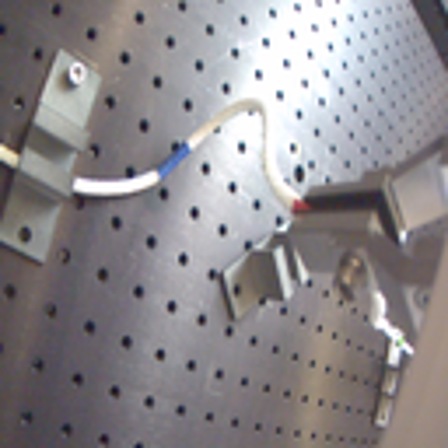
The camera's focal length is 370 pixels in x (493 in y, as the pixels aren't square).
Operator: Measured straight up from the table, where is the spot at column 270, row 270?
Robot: Its height is 2 centimetres.
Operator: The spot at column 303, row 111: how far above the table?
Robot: Its height is 0 centimetres.
